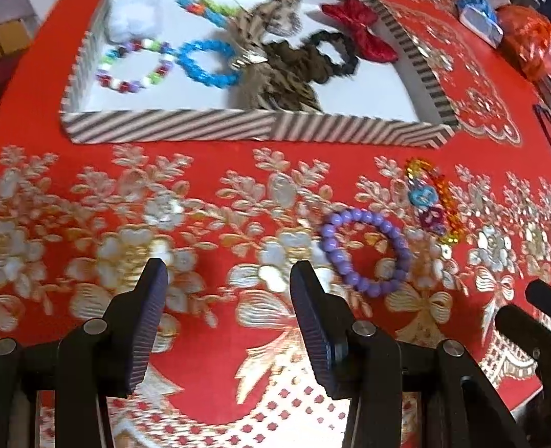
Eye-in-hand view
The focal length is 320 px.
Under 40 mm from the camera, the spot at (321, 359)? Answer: No
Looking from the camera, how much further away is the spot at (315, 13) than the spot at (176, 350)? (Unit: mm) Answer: ~155 mm
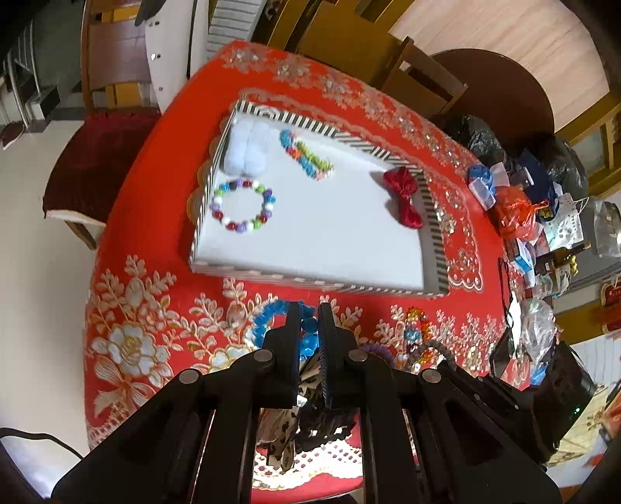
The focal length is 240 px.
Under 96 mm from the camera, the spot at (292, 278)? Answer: No
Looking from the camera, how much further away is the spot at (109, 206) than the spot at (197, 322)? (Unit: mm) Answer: ~248 mm
